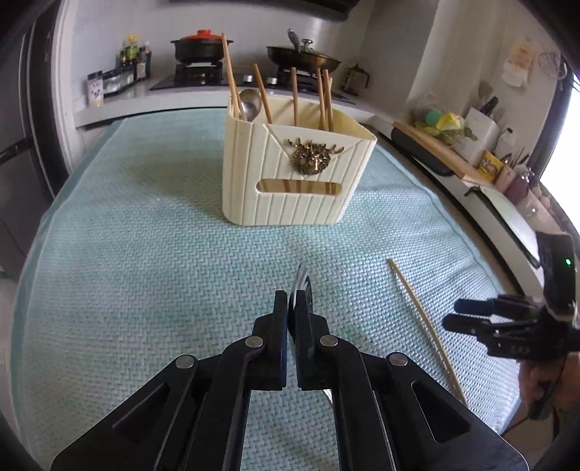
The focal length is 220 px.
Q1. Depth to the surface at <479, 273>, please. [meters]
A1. Approximately 0.296 meters

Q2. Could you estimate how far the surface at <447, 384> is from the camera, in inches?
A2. Approximately 6.2 inches

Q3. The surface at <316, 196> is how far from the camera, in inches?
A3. Approximately 9.6 inches

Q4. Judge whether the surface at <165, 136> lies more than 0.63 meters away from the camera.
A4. Nope

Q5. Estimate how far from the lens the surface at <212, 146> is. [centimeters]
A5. Approximately 37.8 centimeters

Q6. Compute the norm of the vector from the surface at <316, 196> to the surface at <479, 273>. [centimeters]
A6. Approximately 34.3 centimeters

